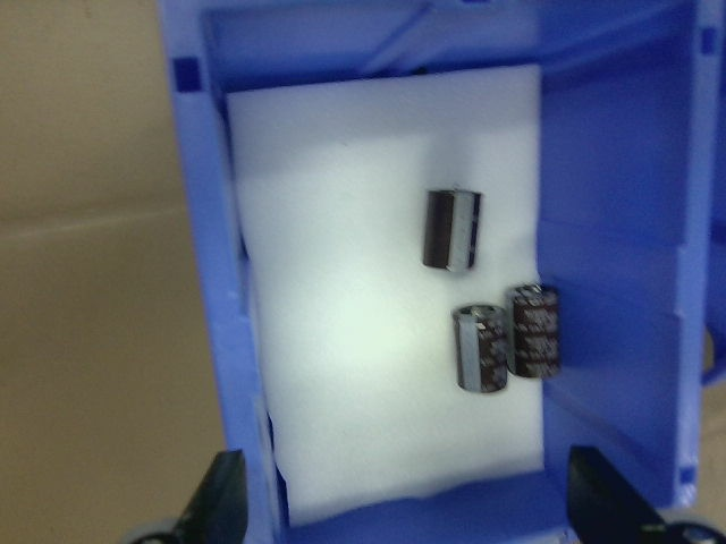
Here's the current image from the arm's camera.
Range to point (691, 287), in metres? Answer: roughly 0.219 metres
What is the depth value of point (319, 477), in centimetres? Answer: roughly 31.1 centimetres
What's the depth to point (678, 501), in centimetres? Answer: roughly 23.8 centimetres
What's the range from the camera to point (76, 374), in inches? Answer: roughly 12.0 inches
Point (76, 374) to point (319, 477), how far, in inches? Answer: roughly 6.1 inches
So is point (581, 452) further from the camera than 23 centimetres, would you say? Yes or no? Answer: no
